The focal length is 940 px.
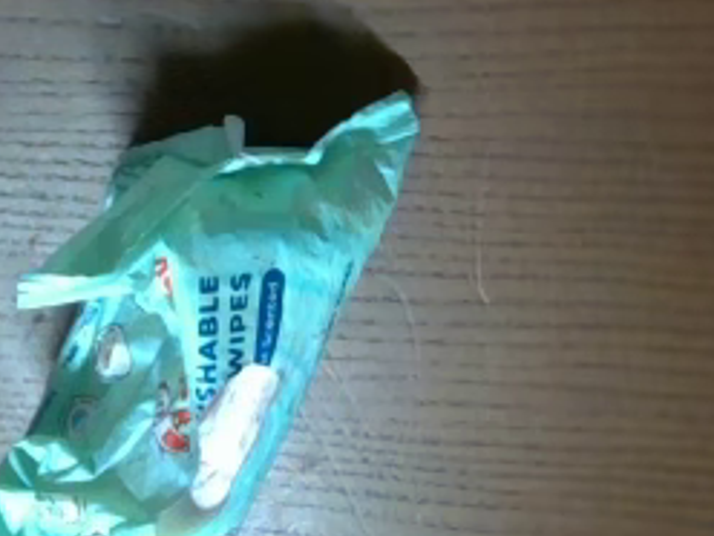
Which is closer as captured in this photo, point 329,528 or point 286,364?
point 286,364

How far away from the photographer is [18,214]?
0.638 ft

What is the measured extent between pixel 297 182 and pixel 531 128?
5.4cm

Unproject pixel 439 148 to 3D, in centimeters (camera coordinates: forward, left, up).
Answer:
(19.4, -1.6, 2.4)

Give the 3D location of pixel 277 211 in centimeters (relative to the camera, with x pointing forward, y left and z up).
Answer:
(16.2, 1.4, 1.0)

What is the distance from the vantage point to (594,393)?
0.22 metres

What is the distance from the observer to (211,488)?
0.576 ft

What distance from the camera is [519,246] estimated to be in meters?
0.20

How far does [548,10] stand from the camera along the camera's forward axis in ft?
0.60

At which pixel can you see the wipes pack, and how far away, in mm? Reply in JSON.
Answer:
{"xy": [200, 361], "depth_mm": 157}

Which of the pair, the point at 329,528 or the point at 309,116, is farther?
the point at 329,528

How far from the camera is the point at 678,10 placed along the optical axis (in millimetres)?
186

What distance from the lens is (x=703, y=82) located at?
0.19 m

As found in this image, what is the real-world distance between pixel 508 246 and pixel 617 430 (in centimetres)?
5.6

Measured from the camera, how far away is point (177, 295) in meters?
0.15

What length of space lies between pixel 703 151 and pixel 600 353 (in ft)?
0.16

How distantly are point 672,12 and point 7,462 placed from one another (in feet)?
0.51
